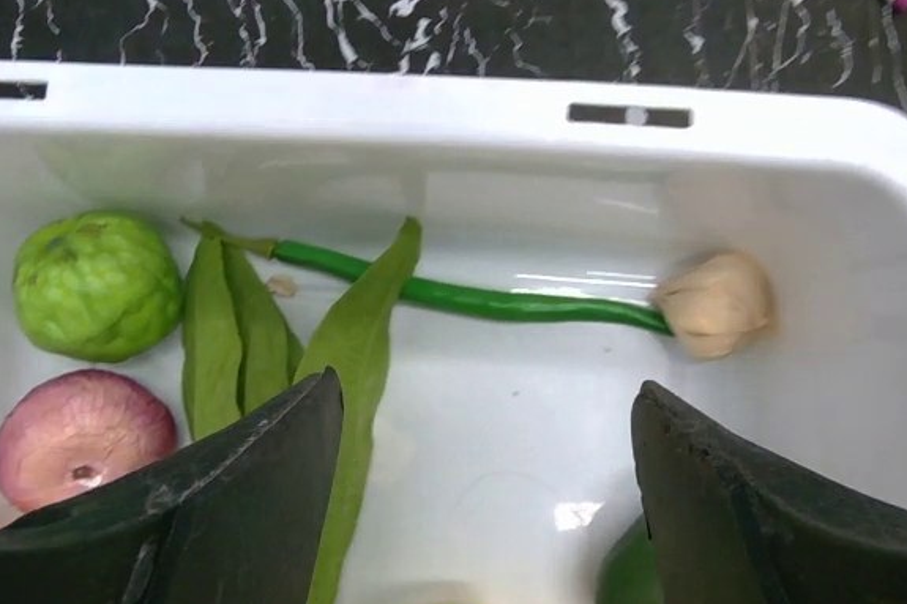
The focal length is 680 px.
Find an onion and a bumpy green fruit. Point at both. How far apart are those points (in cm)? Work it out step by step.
Onion: pixel (89, 428), depth: about 30.2 cm
Bumpy green fruit: pixel (98, 286), depth: about 29.6 cm
Difference in the image plane: about 6.4 cm
Depth difference = 30.2 - 29.6 = 0.6 cm
Total distance = sqrt(difference in the image plane^2 + depth difference^2) = sqrt(6.4^2 + 0.6^2) = 6.4 cm
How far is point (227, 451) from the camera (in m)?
0.096
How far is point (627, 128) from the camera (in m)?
0.207
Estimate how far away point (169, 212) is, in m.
0.319
